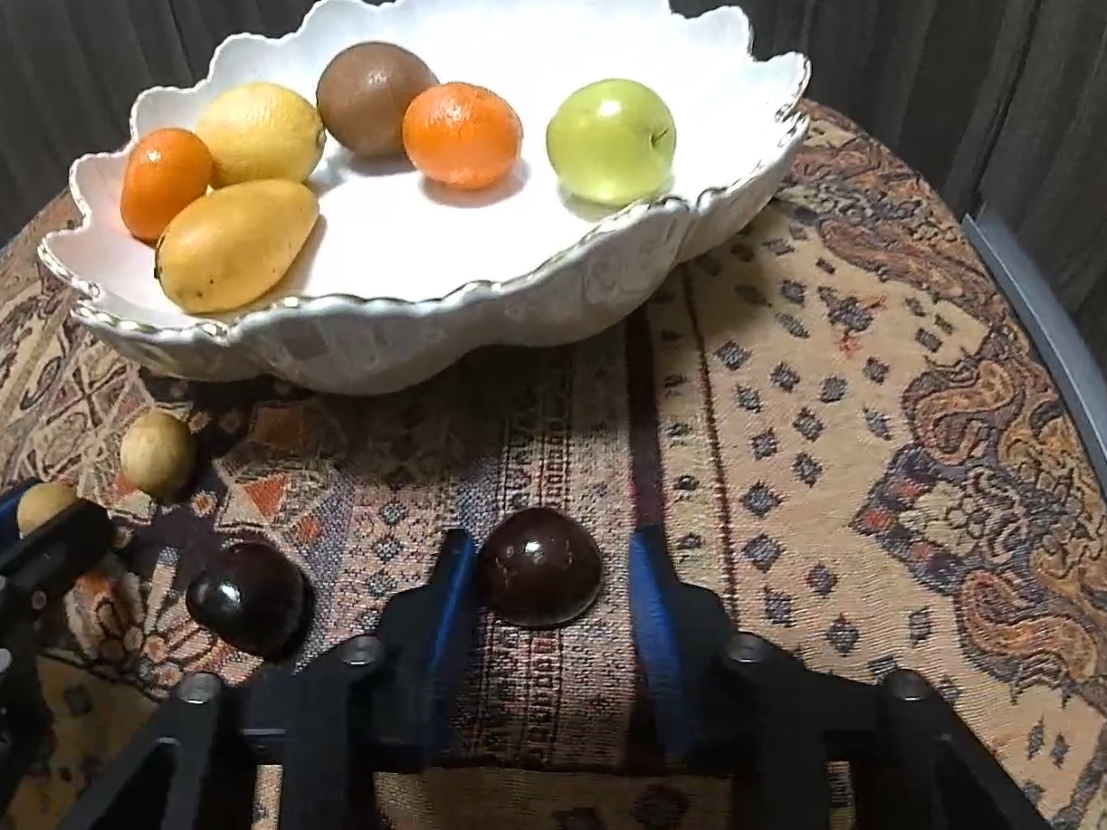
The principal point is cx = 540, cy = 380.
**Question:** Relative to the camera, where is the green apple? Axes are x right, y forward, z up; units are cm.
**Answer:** (2.0, 17.3, 8.7)

